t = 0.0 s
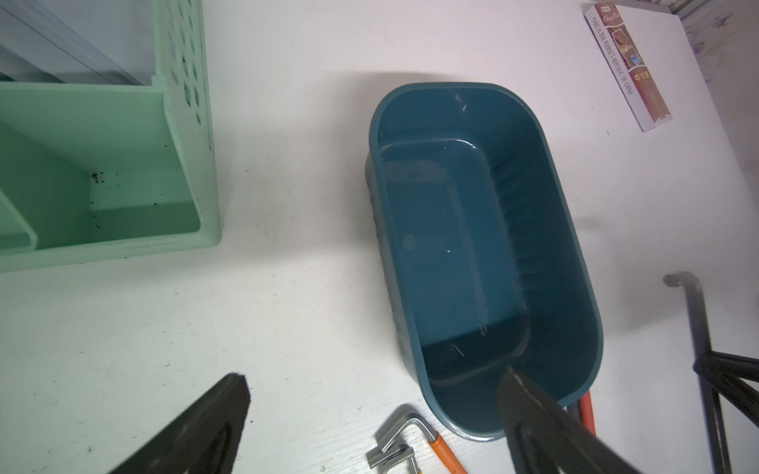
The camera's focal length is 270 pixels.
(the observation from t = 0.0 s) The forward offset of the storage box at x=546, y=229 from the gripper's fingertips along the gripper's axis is 162 mm.
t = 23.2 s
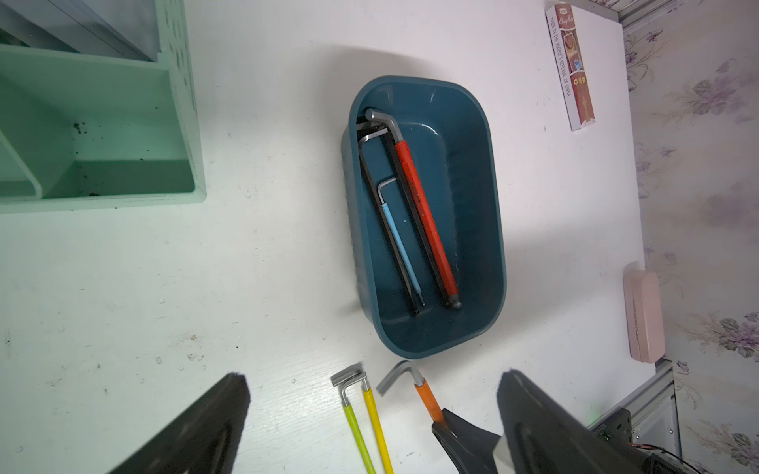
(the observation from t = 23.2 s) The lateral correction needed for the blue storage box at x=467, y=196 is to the right.
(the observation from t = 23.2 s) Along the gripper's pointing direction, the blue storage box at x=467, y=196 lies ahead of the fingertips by 251 mm.
